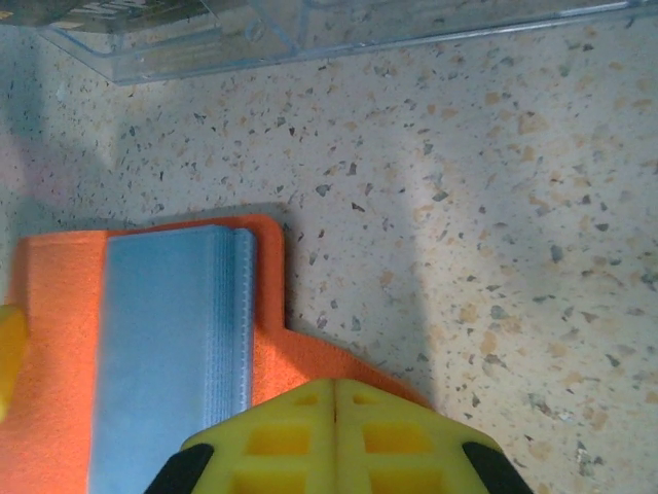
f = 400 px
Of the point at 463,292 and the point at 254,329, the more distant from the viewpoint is the point at 254,329.
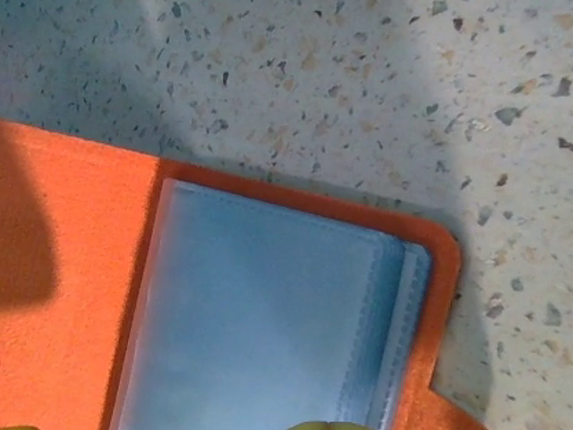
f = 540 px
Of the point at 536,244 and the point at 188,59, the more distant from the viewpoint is the point at 188,59.
